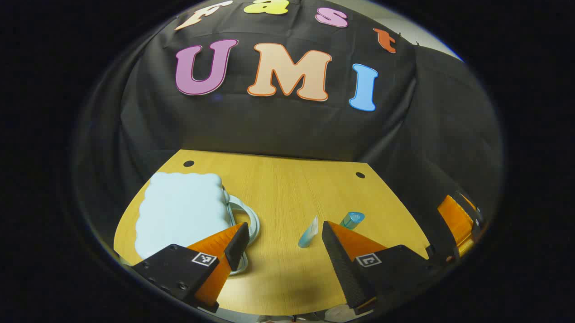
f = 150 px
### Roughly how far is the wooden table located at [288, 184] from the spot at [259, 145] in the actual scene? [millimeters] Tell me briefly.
Somewhere around 283 mm.

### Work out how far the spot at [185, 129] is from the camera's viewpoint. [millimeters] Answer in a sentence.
Its depth is about 600 mm.

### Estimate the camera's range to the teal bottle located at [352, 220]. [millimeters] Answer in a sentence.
The camera is 261 mm from the teal bottle located at [352, 220].

